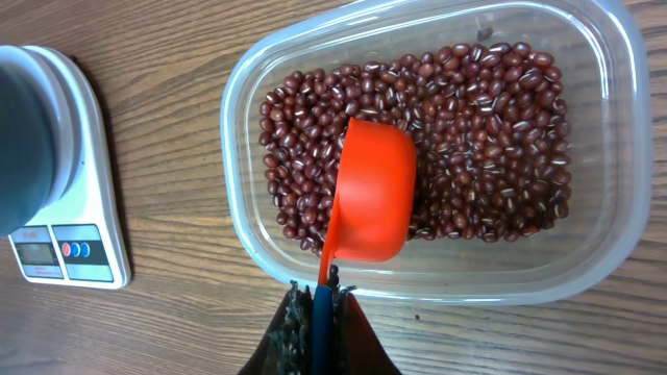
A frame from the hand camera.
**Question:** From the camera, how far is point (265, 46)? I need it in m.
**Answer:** 0.144

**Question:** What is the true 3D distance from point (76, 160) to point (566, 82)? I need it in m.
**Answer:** 0.349

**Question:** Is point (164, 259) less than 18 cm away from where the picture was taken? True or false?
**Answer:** false

